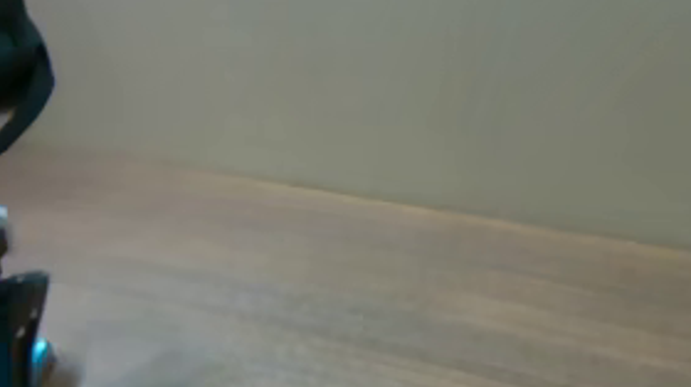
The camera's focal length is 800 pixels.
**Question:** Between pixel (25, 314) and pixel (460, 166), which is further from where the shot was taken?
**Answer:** Pixel (460, 166).

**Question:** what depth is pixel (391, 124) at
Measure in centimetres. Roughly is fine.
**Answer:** 72 cm.

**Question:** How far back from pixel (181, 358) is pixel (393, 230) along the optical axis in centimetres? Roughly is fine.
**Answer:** 16 cm.

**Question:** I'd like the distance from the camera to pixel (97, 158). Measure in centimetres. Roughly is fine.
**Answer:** 93 cm.

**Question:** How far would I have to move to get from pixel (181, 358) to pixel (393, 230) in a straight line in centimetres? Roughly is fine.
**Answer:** 23 cm.

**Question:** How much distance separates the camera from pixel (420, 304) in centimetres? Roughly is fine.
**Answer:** 55 cm.

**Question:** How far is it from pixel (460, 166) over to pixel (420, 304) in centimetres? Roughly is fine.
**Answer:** 18 cm.

